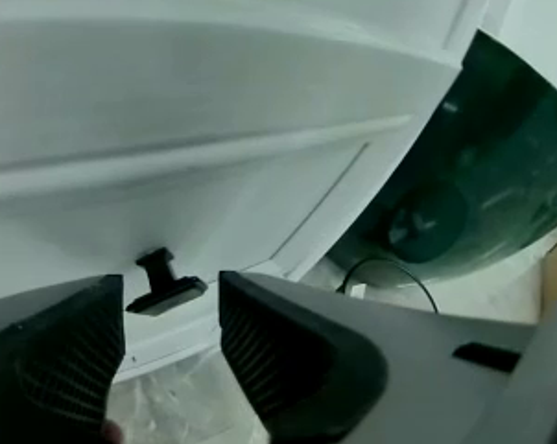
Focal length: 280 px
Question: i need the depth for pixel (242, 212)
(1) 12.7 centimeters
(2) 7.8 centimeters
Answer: 1

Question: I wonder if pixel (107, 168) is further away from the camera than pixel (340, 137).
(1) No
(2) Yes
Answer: 1

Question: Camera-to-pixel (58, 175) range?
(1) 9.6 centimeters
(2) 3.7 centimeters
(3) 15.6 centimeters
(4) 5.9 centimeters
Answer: 4

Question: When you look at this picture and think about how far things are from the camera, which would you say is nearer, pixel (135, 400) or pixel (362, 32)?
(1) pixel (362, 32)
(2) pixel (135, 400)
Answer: 1

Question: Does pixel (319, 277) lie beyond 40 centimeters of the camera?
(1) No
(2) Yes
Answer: 2

